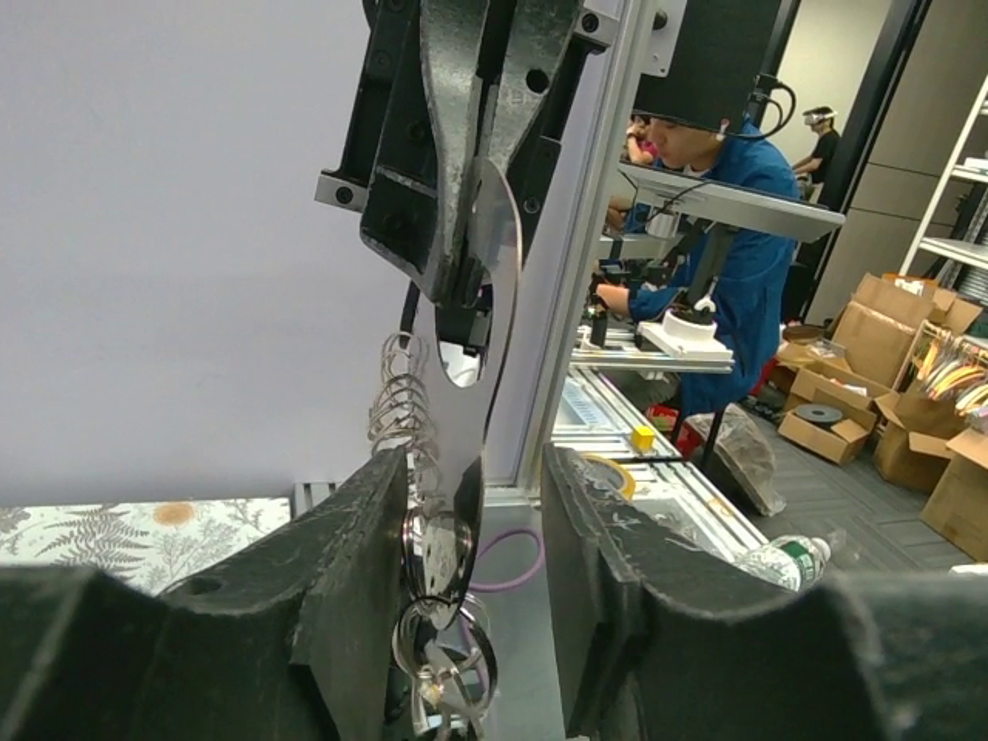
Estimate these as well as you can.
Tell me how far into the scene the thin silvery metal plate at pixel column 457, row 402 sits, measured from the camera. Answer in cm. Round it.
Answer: 16 cm from the camera.
